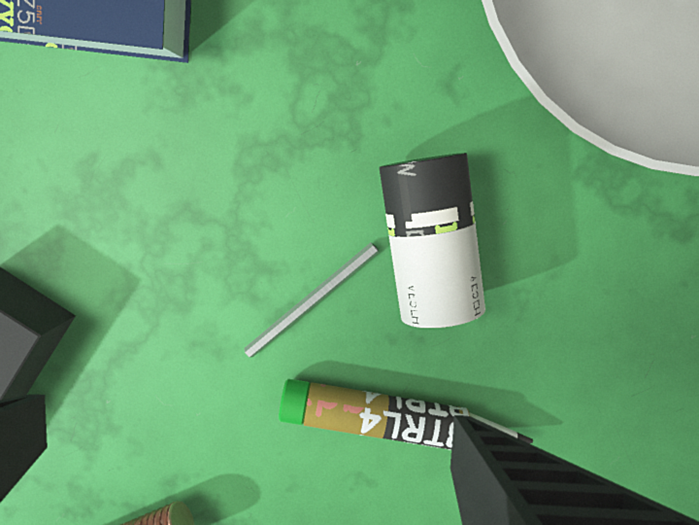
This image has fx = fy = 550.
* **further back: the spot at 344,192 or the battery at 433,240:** The spot at 344,192.
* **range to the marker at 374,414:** 8.9 inches.
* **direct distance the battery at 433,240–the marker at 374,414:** 3.1 inches.
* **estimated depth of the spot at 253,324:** 9.3 inches.
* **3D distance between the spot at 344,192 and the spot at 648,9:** 5.3 inches.
